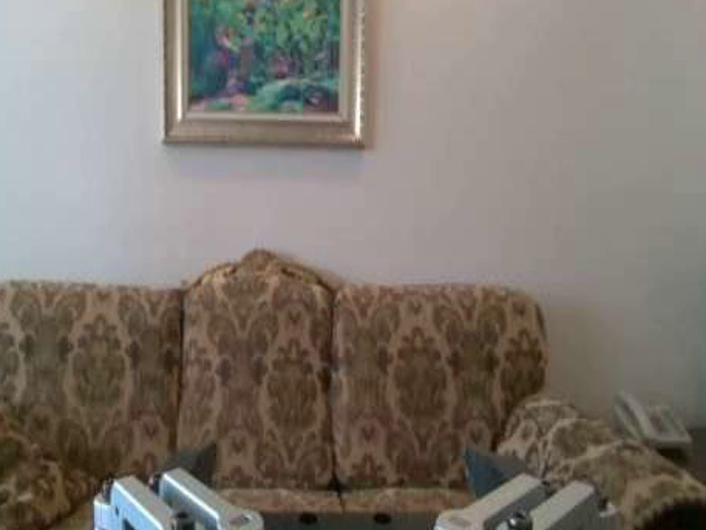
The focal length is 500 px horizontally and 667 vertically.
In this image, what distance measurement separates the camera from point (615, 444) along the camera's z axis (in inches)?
54.42

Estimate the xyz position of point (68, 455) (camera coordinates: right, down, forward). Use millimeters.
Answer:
(-954, 477, 1580)

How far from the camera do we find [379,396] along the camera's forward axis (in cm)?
173.1

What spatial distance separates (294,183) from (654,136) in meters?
1.50

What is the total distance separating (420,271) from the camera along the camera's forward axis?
2.10 m

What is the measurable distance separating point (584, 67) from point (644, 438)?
1.12 m

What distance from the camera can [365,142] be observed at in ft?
6.74

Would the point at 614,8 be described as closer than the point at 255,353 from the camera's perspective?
No

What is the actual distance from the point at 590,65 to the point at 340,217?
3.704 feet

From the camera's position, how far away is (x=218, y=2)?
196.6 centimetres

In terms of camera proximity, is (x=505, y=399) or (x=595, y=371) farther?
(x=595, y=371)

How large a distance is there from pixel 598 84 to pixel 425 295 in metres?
1.04

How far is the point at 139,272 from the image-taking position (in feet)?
6.45

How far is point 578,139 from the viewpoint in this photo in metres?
2.17

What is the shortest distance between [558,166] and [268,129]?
1.20 metres

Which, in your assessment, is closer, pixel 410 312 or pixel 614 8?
pixel 410 312

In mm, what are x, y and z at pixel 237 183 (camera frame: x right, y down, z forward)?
(-475, -249, 2013)

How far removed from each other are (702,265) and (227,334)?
1976 mm

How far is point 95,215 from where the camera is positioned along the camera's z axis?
6.382 feet

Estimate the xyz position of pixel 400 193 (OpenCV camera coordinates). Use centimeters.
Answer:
(18.8, -21.7, 209.2)

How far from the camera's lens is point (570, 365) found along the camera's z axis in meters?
2.17
